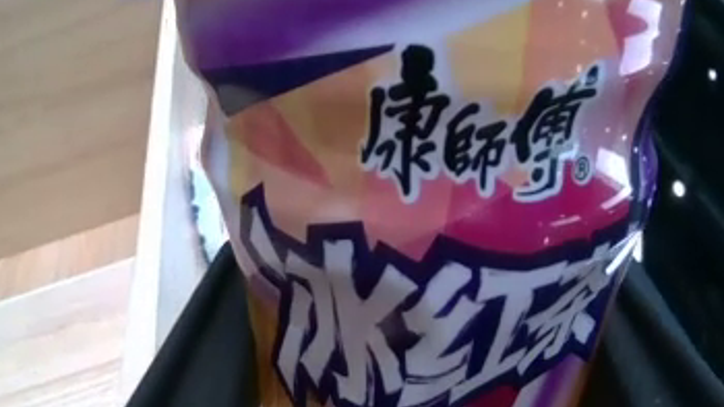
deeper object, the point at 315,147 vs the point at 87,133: The point at 87,133
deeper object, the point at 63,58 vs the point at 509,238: The point at 63,58
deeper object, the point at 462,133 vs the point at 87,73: The point at 87,73
